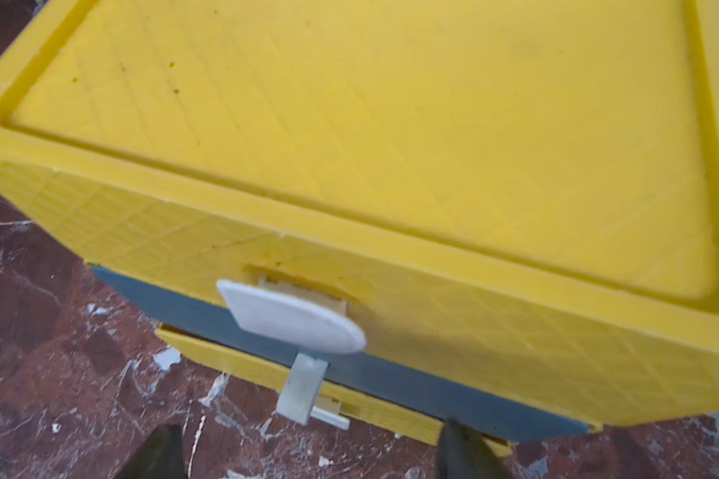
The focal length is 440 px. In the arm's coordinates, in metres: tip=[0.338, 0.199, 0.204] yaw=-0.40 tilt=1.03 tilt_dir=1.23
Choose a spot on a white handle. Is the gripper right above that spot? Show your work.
White handle: pixel (291, 318)
Spot straight below the gripper: (345, 474)
Error right in the picture ≈ -0.006 m
Error up in the picture ≈ 0.026 m
Picture right, in the arm's axes = (cos(yaw), sin(yaw)) = (cos(-0.40), sin(-0.40)) = (0.921, -0.389)
Picture up, in the arm's axes = (-sin(yaw), cos(yaw)) = (0.389, 0.921)
Move = error right × picture right + error up × picture up = -0.006 × (0.921, -0.389) + 0.026 × (0.389, 0.921) = (0.005, 0.026) m
Goal = tip + move = (0.338, 0.199) + (0.005, 0.026) = (0.343, 0.225) m
Distance to move = √(0.005² + 0.026²) = 0.026 m
Lined up (within 0.02 m)? 0.026 ≥ 0.02, so no
